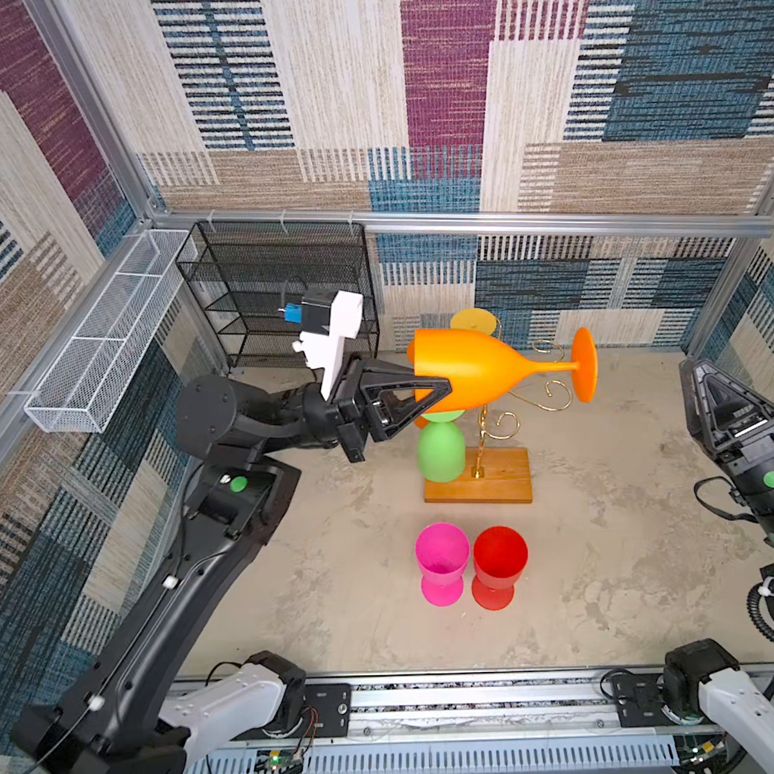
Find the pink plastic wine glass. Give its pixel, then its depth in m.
(442, 549), 0.816 m
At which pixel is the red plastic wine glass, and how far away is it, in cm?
(500, 553), 78.0 cm
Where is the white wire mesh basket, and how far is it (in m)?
(80, 392), 0.713 m
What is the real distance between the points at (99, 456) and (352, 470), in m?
0.441
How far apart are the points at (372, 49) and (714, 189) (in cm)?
68.3
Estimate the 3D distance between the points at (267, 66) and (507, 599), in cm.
96.1
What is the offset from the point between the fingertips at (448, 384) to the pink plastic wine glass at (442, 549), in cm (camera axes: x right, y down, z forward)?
-0.4, 26.3, 36.6
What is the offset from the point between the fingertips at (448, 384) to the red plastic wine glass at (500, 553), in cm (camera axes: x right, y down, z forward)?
8.9, 25.7, 32.9
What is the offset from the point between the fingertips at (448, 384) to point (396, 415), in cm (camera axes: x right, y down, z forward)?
-5.0, 2.9, 1.6
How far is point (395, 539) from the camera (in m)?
0.931
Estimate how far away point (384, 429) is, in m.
0.455
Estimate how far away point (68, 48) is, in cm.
72.6
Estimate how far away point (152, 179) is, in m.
0.909
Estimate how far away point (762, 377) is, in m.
1.015
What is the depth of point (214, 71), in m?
0.773
